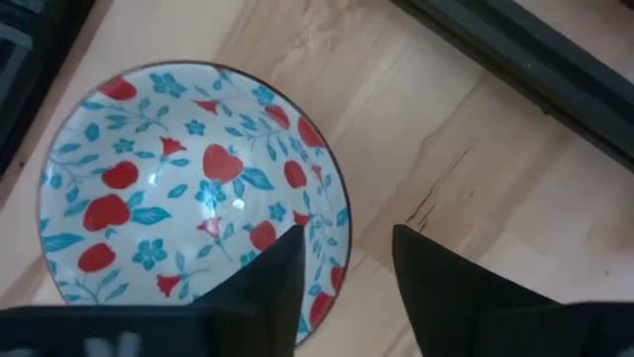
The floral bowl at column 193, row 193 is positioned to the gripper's left.
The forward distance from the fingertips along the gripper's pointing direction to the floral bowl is 0.053 meters.
